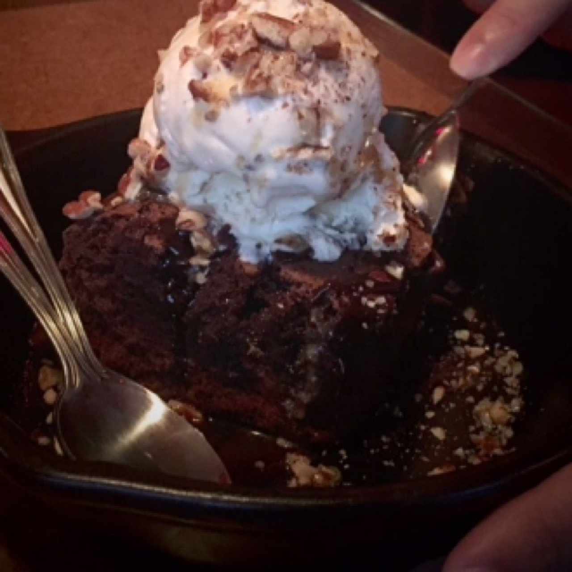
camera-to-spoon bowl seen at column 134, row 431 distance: 350 mm.
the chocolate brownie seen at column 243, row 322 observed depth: 361 mm.
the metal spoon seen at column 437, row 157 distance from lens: 423 mm.
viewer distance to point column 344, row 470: 364 mm.
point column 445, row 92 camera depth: 523 mm.
